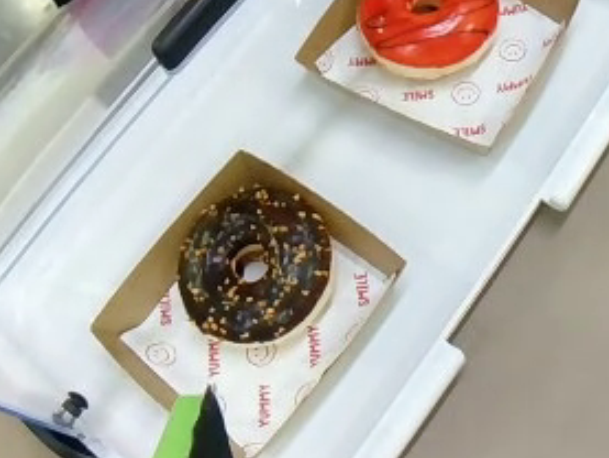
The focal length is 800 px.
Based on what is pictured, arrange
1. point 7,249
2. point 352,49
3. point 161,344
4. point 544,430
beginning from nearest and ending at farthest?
point 7,249 → point 544,430 → point 161,344 → point 352,49

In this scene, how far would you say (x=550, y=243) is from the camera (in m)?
0.45

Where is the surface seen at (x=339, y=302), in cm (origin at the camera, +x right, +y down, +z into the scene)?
(1.9, 4.2, 44.7)

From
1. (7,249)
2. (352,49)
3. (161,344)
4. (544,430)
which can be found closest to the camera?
(7,249)

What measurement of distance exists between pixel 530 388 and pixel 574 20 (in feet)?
0.80

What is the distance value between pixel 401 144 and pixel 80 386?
9.84 inches

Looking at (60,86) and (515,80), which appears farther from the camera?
(515,80)

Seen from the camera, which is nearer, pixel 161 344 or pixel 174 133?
pixel 161 344

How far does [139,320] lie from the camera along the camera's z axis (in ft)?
1.57

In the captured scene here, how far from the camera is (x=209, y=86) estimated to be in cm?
53.9

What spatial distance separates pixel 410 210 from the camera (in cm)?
47.1

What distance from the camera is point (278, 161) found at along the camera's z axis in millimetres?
505

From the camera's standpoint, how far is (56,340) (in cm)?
49.4

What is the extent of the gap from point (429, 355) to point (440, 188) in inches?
4.26

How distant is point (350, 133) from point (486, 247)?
4.56 inches

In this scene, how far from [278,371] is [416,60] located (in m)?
0.21

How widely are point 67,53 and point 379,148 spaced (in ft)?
0.70

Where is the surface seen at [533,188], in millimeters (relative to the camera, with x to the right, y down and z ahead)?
(135, -23, 458)

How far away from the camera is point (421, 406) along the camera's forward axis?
413 millimetres

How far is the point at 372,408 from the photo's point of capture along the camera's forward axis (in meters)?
0.43

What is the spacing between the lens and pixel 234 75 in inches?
21.21

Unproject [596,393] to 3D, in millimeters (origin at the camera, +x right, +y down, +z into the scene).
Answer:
(159, 93, 413)

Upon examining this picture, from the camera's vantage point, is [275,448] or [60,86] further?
[275,448]
